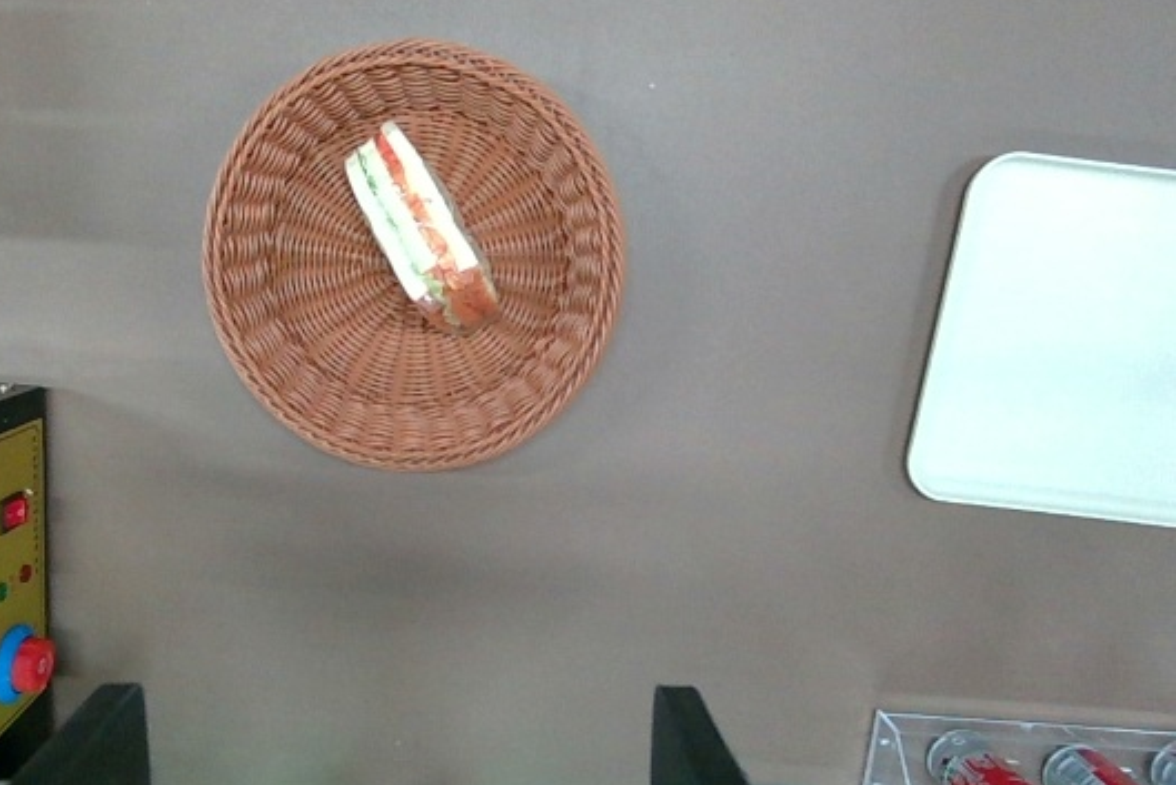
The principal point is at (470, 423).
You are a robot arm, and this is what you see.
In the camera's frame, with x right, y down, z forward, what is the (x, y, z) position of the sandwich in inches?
(-1.4, -4.7, 21.2)
